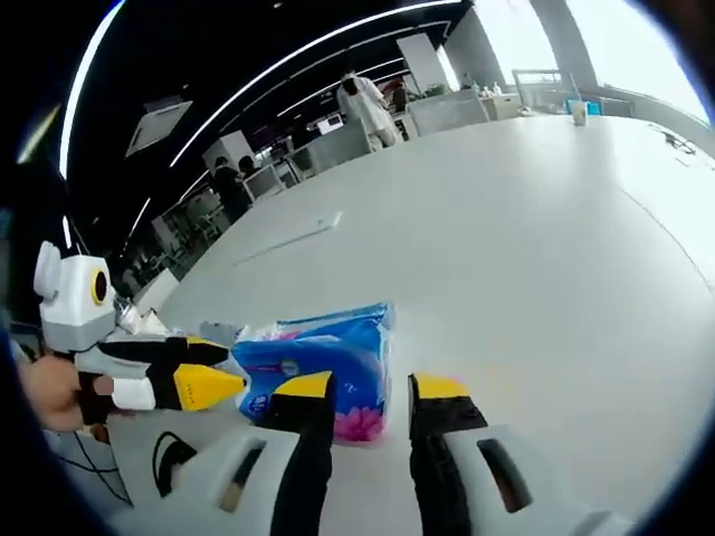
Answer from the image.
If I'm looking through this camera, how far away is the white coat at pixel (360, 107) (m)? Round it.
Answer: I'd estimate 1.94 m.
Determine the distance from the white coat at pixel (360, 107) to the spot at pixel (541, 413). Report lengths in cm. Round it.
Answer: They're about 253 cm apart.
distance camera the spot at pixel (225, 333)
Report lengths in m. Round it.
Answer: About 0.24 m.
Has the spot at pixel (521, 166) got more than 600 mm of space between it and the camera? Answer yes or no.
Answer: No.
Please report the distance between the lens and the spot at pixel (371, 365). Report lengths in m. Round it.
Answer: Its depth is about 0.12 m.
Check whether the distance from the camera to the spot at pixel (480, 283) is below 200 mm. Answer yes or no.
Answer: Yes.
